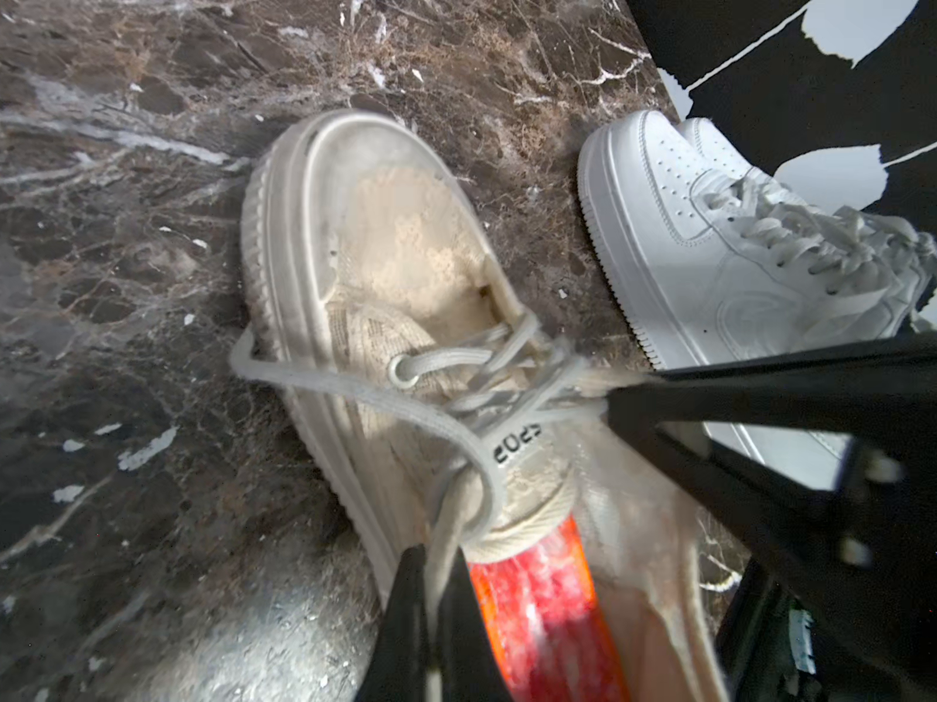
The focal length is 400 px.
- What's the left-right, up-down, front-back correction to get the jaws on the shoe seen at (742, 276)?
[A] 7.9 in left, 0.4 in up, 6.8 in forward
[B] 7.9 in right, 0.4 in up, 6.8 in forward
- B
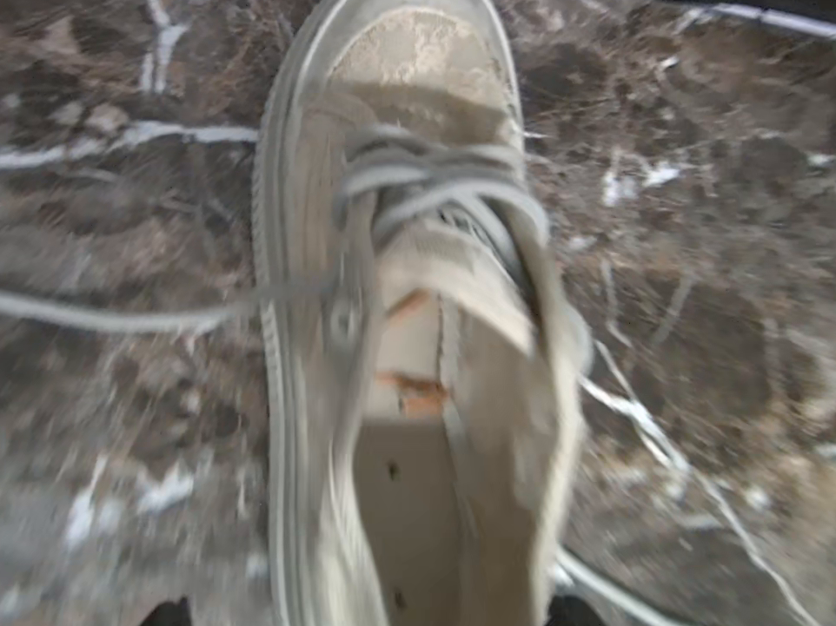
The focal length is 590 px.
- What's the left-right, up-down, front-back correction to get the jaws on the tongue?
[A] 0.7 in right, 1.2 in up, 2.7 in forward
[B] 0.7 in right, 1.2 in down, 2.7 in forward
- A
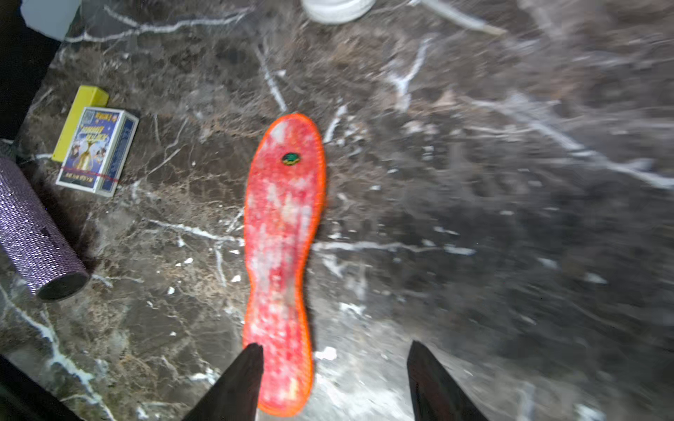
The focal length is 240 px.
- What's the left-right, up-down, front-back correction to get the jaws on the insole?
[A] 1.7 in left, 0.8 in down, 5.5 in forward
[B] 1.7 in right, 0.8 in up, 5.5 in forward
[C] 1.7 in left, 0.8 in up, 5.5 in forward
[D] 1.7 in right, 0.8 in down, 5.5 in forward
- C
